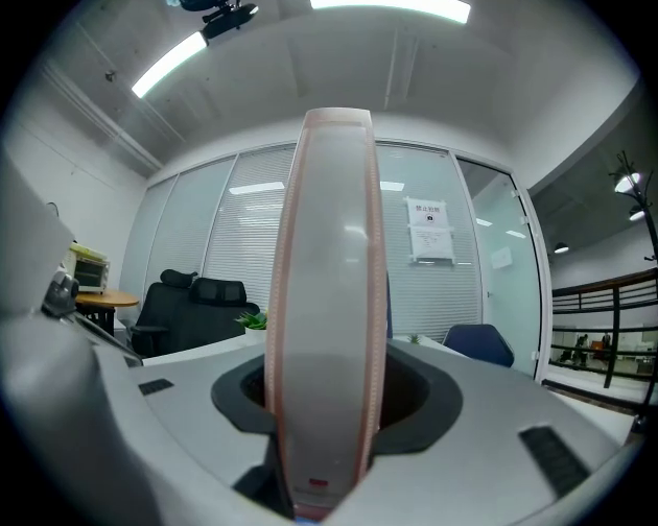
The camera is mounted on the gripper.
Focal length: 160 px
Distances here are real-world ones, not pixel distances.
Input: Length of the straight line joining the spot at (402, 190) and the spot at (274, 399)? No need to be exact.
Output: They're about 1327 millimeters apart.
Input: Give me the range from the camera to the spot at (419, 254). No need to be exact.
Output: That's 951 millimeters.
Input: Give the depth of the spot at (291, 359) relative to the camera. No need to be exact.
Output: Roughly 66 millimeters from the viewpoint.
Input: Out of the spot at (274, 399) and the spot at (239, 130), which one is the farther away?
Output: I'd go with the spot at (239, 130).
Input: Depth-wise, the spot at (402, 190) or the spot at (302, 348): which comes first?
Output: The spot at (302, 348) is nearer the lens.
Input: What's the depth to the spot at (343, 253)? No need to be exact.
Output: That's 78 millimeters.
